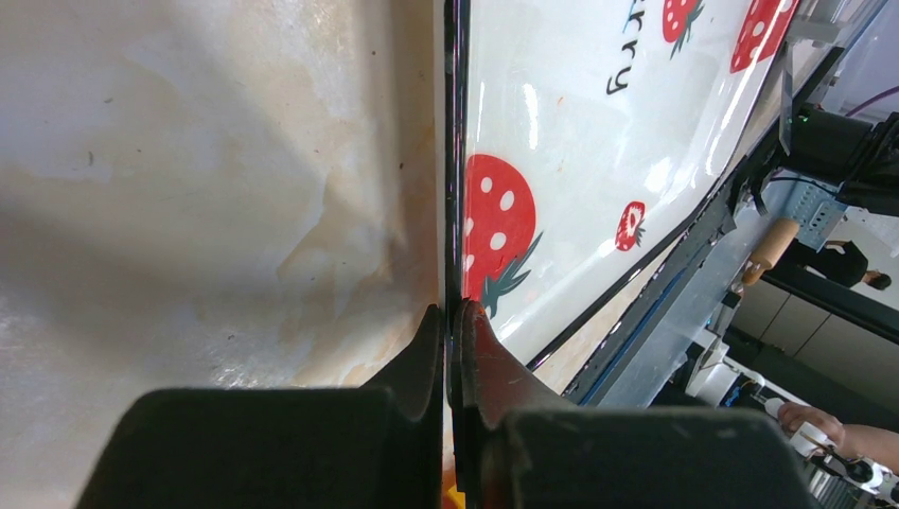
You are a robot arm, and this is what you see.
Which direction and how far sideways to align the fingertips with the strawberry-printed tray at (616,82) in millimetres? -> right: 60 millimeters
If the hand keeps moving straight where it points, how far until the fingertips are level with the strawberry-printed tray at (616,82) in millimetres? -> about 80 millimeters
